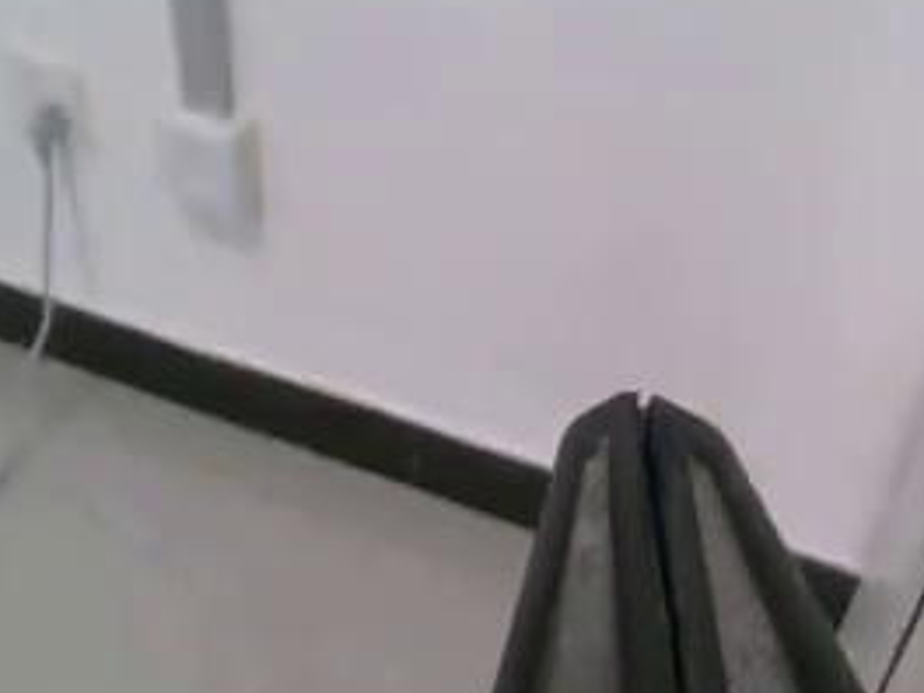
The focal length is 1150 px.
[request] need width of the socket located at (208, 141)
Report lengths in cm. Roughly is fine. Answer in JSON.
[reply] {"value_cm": 6}
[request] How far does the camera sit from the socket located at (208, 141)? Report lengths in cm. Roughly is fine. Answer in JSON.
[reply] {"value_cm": 74}
